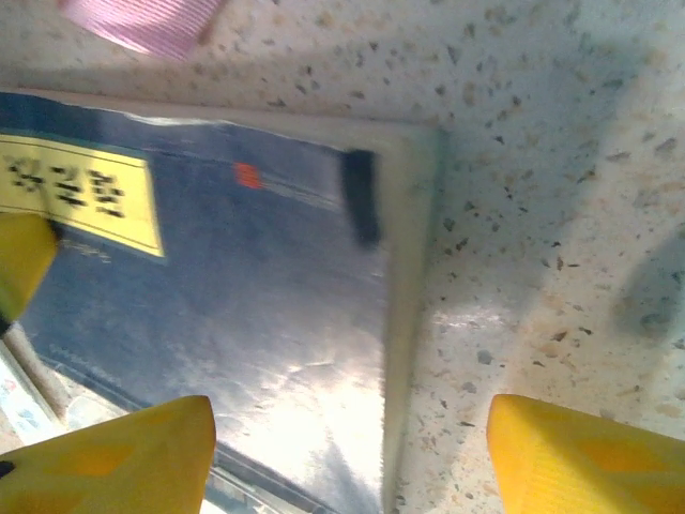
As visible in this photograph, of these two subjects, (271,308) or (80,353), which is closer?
(271,308)

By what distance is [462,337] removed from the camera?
10.2cm

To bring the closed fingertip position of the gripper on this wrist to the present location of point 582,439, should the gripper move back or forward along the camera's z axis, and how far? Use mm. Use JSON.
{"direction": "back", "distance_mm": 23}

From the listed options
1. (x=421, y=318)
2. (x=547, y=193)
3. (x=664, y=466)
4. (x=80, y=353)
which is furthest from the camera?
(x=80, y=353)

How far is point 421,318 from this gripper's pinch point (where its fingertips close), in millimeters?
30

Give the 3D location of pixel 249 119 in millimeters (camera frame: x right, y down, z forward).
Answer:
(-23, -34, 101)

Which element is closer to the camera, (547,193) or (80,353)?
(547,193)

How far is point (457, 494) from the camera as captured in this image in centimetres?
11.9

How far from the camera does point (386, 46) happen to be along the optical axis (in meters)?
0.087

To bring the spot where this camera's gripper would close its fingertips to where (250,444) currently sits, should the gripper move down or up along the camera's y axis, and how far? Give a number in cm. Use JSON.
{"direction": "down", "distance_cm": 3.3}

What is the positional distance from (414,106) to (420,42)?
0.012 m

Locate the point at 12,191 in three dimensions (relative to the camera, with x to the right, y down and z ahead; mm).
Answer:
(-128, -27, 160)

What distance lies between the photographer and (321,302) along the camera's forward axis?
0.358ft

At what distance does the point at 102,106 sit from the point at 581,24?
4.77 inches

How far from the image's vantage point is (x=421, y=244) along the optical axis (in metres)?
0.097

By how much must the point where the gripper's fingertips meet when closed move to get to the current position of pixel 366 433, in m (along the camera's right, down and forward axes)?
(0.005, 0.016, 0.029)

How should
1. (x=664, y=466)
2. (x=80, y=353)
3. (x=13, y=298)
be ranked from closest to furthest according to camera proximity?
1. (x=664, y=466)
2. (x=13, y=298)
3. (x=80, y=353)

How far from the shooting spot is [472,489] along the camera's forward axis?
11.6cm

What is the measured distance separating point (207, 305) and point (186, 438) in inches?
2.29

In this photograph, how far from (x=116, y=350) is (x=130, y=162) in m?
0.089

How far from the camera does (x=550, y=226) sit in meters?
0.084

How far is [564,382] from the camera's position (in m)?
0.093

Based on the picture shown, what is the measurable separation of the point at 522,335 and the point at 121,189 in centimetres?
12.1

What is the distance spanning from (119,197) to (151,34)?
0.160 feet

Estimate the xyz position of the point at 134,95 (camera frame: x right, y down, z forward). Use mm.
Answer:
(-64, -51, 128)

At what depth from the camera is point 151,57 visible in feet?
0.389

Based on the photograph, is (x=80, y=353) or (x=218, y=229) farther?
(x=80, y=353)
